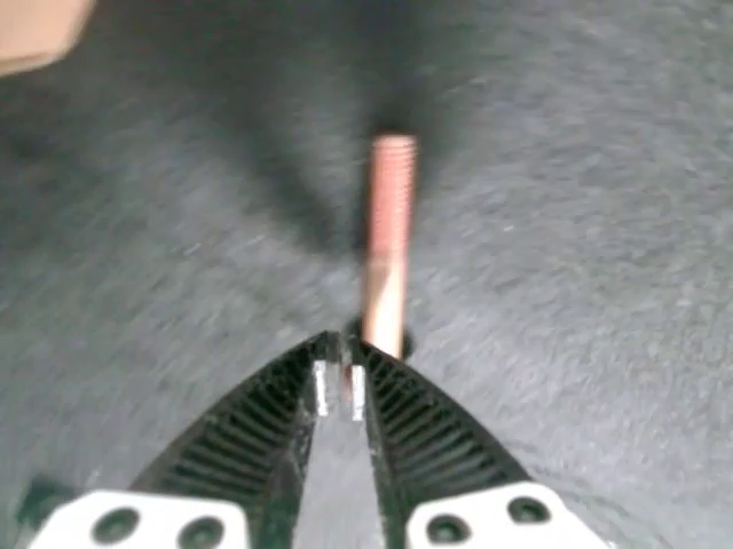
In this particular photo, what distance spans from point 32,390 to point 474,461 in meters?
0.143

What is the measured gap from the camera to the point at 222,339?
15.5 centimetres

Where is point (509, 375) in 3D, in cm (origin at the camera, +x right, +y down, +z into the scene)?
(4.6, 3.3, 16.0)

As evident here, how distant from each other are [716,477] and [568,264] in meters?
0.109

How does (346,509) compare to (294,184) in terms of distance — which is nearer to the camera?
(294,184)

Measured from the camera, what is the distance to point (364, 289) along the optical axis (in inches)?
5.89

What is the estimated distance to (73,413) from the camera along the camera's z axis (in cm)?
16.8

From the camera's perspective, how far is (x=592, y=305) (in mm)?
150

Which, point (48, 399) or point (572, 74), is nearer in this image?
point (572, 74)

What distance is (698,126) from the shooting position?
12.7 centimetres

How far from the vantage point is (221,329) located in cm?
15.3

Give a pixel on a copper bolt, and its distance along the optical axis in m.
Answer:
(388, 229), 0.139 m

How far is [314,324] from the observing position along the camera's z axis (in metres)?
0.152

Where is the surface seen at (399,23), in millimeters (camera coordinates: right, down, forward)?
(9, -56, 120)

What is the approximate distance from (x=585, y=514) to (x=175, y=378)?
0.502ft

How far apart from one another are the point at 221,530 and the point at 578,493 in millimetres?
151

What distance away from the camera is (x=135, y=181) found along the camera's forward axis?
133mm
